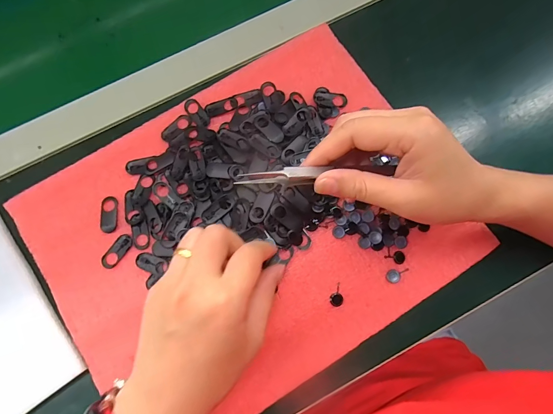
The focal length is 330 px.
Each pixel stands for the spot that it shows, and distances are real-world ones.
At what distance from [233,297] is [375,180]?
11.3 centimetres

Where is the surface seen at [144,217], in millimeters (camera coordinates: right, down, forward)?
(-114, 9, 289)

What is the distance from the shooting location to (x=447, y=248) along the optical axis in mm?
282

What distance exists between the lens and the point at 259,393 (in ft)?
0.85

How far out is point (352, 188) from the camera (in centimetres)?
21.2

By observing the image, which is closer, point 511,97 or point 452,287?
point 452,287

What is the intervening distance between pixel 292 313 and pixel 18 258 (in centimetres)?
23.5

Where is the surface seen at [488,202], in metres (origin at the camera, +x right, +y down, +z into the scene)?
(0.134, -0.003, 0.208)

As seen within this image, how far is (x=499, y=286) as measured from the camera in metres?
0.29

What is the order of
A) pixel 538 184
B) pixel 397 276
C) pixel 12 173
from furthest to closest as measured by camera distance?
pixel 12 173 > pixel 397 276 > pixel 538 184

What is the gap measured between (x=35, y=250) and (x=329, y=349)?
263mm

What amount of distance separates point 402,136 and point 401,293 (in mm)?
142

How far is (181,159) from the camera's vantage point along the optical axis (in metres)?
0.29

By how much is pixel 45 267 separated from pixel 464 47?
1.440 feet

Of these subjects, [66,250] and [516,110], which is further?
[516,110]

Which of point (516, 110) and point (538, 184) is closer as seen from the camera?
point (538, 184)

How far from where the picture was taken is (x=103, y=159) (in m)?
0.30

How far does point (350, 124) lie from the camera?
20.7 cm

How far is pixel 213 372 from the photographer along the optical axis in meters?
0.19

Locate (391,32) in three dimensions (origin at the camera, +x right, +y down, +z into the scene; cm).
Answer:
(11.9, -18.0, 34.0)

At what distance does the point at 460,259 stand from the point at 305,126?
0.580ft

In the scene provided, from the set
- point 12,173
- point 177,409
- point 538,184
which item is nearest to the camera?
point 177,409

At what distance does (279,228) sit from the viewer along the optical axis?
280 millimetres
